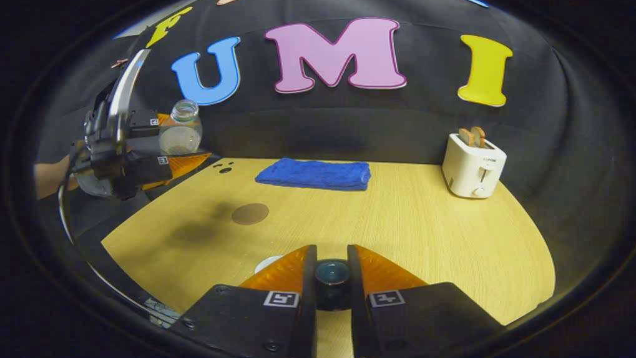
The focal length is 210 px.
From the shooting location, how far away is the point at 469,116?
18.97 inches

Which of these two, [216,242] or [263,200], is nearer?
[216,242]

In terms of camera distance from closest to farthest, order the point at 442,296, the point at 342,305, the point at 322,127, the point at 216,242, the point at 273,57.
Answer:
the point at 442,296 < the point at 342,305 < the point at 216,242 < the point at 273,57 < the point at 322,127

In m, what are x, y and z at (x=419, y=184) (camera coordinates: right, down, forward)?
(0.302, 0.015, 0.559)

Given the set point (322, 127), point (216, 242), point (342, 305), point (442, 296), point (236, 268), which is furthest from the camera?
point (322, 127)

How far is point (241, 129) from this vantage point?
73.8cm

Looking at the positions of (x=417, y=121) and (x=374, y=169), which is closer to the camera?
(x=417, y=121)

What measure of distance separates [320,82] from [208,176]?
0.60 meters

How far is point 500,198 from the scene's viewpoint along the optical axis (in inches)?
16.20

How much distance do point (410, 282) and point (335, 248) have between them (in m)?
0.31

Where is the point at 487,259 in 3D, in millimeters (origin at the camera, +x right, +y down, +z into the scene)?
(328, 170, 264)

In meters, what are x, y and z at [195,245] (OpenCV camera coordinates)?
(-0.304, 0.177, 0.412)

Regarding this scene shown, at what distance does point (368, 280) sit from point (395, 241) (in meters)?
0.33

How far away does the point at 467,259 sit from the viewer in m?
0.28

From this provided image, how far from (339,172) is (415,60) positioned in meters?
0.45

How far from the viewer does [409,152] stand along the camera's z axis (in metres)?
0.65

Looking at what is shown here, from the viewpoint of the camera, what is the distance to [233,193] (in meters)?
0.63

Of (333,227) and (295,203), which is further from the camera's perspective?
(295,203)

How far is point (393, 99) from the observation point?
1.746 feet

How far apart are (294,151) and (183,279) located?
60.6cm

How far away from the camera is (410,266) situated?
0.31m

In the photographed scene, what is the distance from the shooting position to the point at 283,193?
598 millimetres

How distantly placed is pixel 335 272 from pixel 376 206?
16.00 inches
